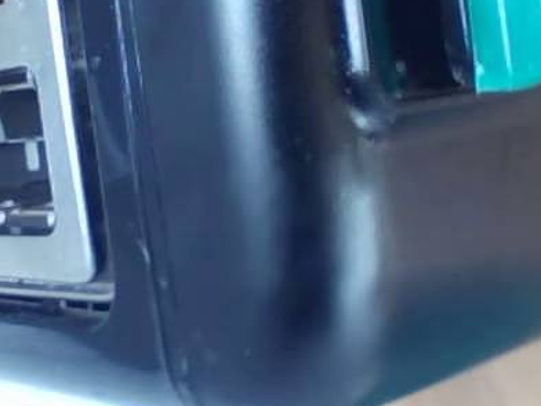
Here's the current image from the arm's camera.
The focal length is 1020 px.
please estimate depth for point x=347, y=210
[cm] -> about 26.6 cm
please estimate depth for point x=236, y=87
[cm] -> about 26.2 cm
please estimate depth for point x=334, y=286
[cm] -> about 26.9 cm
please estimate depth for point x=326, y=394
[cm] -> about 27.8 cm
please estimate depth for point x=272, y=134
[cm] -> about 26.1 cm
please estimate depth for point x=268, y=25
[cm] -> about 25.8 cm
How distant is point x=272, y=134 from point x=268, y=25 in cm? -> about 2.8 cm
how far between point x=347, y=210 and point x=236, y=87
[cm] -> about 4.2 cm
